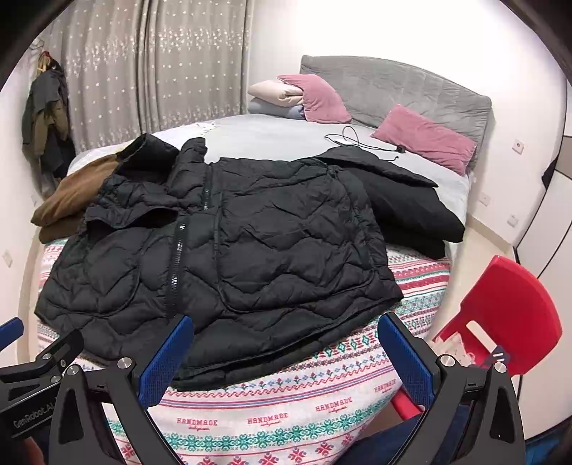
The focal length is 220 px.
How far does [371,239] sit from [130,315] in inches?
14.01

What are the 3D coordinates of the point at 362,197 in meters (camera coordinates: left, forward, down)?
(-0.130, 0.362, -0.099)

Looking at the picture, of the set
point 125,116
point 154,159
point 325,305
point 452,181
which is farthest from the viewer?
point 125,116

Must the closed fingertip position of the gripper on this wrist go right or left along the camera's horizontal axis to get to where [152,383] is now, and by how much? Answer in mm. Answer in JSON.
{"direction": "left", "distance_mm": 51}

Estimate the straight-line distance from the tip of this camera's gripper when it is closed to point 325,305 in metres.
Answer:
0.152

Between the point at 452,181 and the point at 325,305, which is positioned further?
the point at 452,181

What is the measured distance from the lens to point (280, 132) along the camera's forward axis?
1.053 meters

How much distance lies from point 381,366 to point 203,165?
1.722 ft

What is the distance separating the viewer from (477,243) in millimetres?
1268

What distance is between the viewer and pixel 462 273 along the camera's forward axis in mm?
1000

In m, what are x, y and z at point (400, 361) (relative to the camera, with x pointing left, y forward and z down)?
(-0.050, 0.081, 0.047)

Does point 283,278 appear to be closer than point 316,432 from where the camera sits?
No

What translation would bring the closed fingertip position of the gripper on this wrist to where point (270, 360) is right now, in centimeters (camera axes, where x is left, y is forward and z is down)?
(2.0, 9.5, 7.9)

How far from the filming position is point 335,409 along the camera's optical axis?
19.4cm

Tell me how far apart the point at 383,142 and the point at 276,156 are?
0.875m

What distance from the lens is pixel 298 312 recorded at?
26.6cm

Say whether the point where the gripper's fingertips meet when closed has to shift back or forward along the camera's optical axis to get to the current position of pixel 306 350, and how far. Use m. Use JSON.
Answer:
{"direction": "forward", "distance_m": 0.110}

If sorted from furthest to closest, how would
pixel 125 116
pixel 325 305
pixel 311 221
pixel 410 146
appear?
pixel 125 116
pixel 410 146
pixel 311 221
pixel 325 305

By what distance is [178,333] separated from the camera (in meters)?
0.089

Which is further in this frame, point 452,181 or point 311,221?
point 452,181

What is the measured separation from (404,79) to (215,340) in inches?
76.49

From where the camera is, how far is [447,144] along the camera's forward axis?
102.7cm

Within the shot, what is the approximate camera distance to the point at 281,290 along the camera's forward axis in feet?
0.879

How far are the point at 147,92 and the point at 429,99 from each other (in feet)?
8.071

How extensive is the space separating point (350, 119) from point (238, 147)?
1221 millimetres

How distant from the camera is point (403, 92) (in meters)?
1.175

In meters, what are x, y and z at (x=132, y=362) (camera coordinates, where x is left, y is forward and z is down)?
(0.060, 0.062, 0.041)
